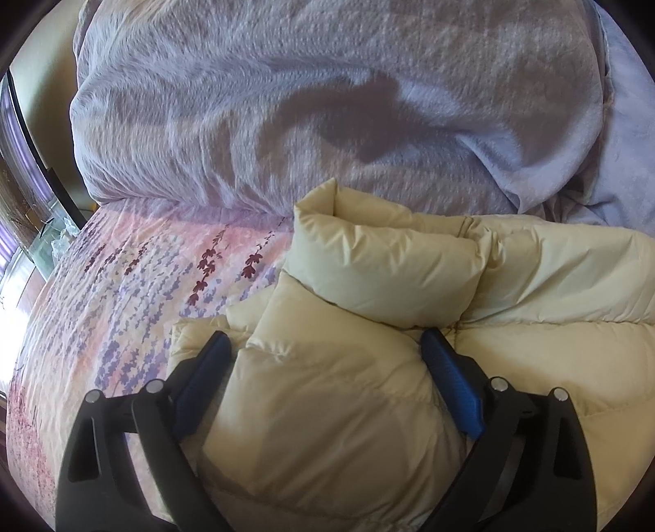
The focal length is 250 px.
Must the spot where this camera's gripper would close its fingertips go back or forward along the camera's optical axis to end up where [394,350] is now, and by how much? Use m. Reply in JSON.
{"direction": "back", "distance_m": 0.040}

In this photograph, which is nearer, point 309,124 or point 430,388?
point 430,388

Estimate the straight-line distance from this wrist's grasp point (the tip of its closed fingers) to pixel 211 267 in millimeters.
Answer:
94

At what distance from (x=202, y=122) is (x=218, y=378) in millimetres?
148

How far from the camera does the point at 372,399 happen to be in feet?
0.24

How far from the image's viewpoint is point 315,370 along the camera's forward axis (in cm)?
7.7

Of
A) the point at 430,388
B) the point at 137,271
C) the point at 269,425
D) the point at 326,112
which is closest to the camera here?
the point at 269,425

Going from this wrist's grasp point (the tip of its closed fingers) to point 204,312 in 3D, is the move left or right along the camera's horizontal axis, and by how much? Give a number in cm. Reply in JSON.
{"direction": "left", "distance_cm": 7.7}

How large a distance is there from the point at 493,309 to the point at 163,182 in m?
0.24

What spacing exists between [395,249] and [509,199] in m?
0.11

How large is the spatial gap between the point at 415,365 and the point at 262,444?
6.3 cm

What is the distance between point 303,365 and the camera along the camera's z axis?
0.255ft

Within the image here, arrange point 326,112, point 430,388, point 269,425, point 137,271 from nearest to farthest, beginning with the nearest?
point 269,425 → point 430,388 → point 326,112 → point 137,271

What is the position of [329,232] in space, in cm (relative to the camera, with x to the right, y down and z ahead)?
(0.1, -1.2, 8.6)

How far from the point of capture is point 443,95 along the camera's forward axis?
0.09 meters

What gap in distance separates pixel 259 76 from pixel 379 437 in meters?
0.18

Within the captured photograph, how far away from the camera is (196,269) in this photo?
6.49 inches

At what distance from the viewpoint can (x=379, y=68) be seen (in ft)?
0.30

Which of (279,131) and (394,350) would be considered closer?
(394,350)

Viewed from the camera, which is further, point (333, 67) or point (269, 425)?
point (333, 67)

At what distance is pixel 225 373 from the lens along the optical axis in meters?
0.09

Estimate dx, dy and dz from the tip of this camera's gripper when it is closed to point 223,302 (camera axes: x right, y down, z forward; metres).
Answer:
(-0.064, -0.013, 0.018)

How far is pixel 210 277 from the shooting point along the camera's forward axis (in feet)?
0.52

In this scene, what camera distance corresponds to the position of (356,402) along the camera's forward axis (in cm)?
7.3

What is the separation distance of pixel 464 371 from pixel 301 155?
13.3 centimetres

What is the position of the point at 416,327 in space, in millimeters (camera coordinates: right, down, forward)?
(40, 26, 104)

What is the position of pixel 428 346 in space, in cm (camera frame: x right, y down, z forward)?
(4.3, 3.3, 9.6)
